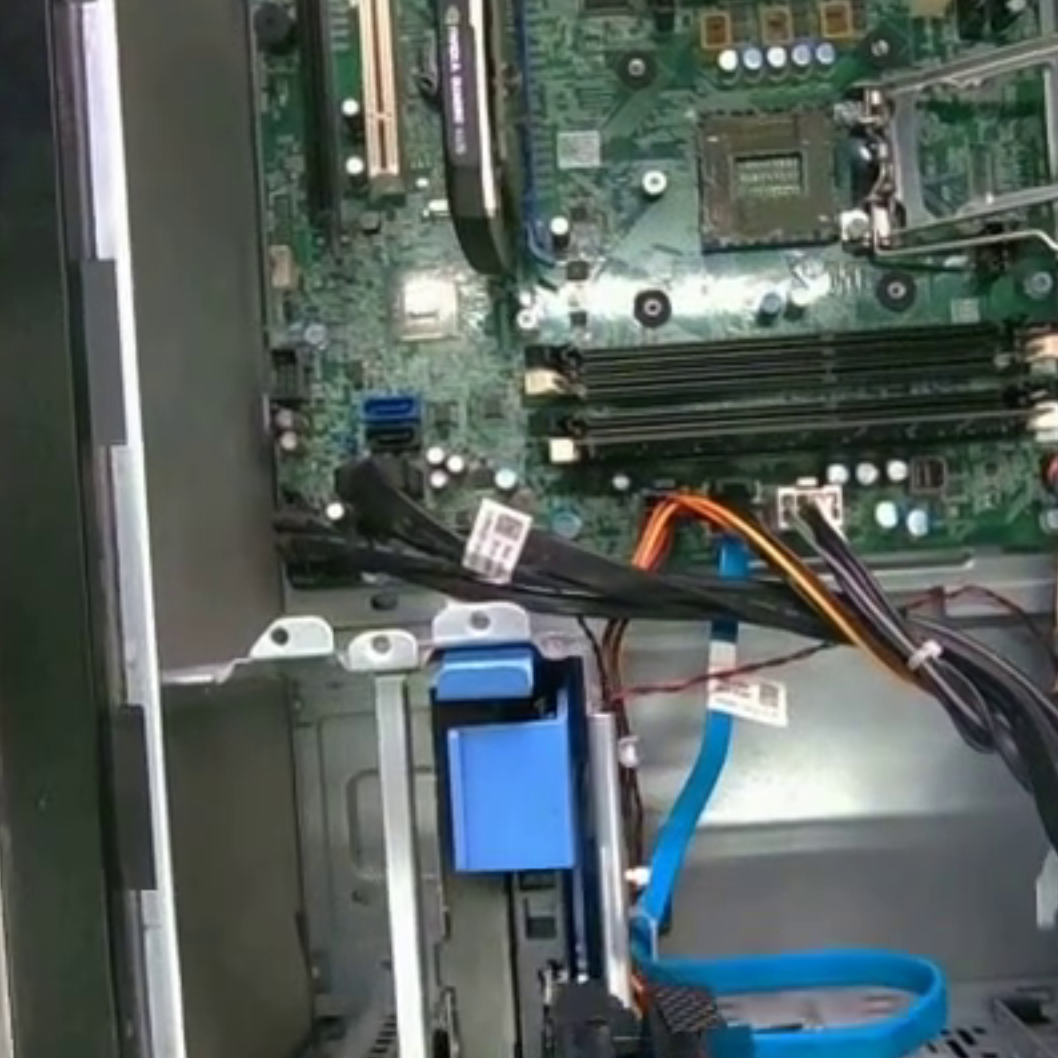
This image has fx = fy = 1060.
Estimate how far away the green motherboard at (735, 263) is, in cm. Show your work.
Physical size ~ 24.5 cm
Opposite edges: (267, 263), (1056, 263)
Size in the image = 1056 - 267 = 789 px
Depth = focal length * physical size / size in the image = 1060 * 24.5 / 789 = 32.9 cm
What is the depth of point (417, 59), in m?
0.33
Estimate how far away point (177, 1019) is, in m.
0.18
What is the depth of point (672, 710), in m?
0.35
